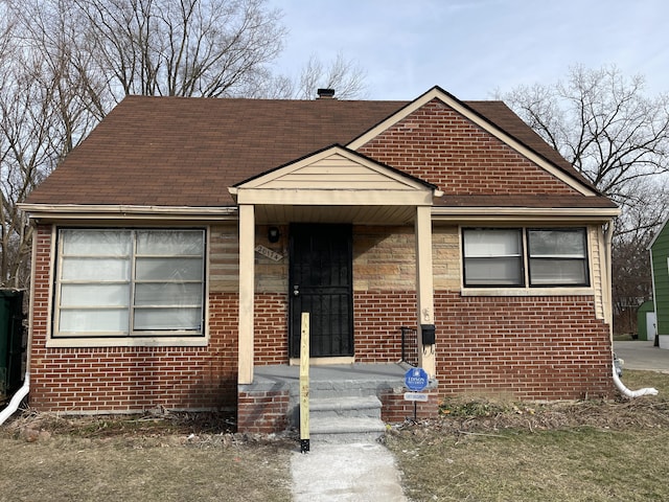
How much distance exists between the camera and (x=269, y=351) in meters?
7.57

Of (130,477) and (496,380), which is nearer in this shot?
(130,477)

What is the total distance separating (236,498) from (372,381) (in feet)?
8.31

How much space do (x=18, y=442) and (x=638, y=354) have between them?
51.5 feet

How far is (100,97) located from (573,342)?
19.9m

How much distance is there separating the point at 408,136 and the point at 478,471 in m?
5.09

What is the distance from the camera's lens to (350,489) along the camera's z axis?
434 cm

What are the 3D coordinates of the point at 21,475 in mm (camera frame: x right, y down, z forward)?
(-2971, 2127, 4805)

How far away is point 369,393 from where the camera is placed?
6309 millimetres

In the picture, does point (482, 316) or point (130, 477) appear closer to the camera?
point (130, 477)

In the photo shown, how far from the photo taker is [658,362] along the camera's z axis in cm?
1266

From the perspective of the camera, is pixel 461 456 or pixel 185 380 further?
pixel 185 380

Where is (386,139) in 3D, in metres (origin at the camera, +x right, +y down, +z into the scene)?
(0.82, -1.76, 8.01)

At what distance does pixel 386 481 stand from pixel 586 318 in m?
4.81

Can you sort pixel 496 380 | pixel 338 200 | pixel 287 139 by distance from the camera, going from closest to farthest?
pixel 338 200, pixel 496 380, pixel 287 139

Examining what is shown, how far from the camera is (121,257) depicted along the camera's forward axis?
7.43 m

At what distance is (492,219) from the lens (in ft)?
25.0

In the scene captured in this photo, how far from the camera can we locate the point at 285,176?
20.9 ft

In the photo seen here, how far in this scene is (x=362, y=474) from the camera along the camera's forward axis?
4.68 m

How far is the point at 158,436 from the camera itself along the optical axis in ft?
19.9

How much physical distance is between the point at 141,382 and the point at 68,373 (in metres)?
1.00

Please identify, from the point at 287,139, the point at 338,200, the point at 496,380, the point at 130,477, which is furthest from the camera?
the point at 287,139

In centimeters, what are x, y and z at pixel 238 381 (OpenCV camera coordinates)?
(-114, 155, 604)
